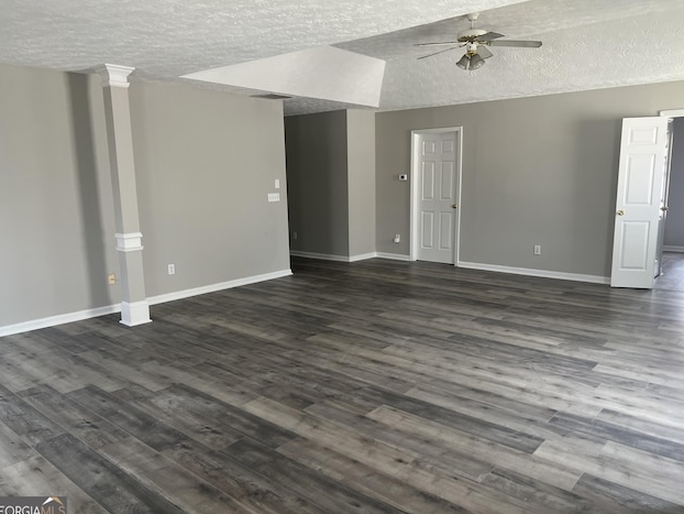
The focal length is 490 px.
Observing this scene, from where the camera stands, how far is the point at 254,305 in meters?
5.56

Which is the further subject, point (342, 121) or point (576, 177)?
point (342, 121)

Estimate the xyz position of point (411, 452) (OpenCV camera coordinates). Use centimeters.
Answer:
(37, 103, 256)

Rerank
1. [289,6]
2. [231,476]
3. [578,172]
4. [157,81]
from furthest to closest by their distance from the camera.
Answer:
1. [578,172]
2. [157,81]
3. [289,6]
4. [231,476]

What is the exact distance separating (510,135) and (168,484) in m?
6.26

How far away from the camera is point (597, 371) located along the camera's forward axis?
3.59 meters

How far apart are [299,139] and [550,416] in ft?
21.8

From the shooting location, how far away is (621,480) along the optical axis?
2.31m

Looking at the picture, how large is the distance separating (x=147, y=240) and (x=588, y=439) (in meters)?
4.70

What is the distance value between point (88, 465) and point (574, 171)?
20.7 ft

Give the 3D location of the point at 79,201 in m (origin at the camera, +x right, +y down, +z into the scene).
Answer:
(-2.67, -0.56, 4.95)

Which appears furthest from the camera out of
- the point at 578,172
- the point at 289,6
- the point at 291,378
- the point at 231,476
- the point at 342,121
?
the point at 342,121

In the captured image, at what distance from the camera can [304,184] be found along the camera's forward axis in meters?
8.61

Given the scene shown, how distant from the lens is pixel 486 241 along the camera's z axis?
7.37m

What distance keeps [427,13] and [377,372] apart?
2467 mm

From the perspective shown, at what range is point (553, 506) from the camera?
2.13 m

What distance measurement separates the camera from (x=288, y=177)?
29.0 ft

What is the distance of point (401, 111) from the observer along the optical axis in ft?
26.3

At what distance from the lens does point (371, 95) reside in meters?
7.37

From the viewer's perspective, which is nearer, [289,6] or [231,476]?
[231,476]

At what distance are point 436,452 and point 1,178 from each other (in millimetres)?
4404

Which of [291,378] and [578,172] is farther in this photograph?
[578,172]

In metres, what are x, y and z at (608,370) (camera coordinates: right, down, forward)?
(1.97, 0.84, 3.61)
